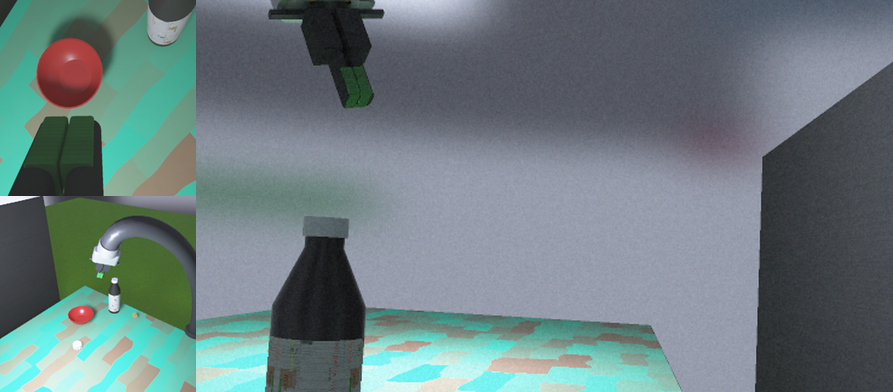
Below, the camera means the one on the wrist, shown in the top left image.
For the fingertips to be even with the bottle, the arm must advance 20.2 centimetres.
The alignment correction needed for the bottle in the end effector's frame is 10.2 centimetres right and 3.6 centimetres up.
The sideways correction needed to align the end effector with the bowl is 4.5 centimetres left.
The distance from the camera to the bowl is 41.3 centimetres.
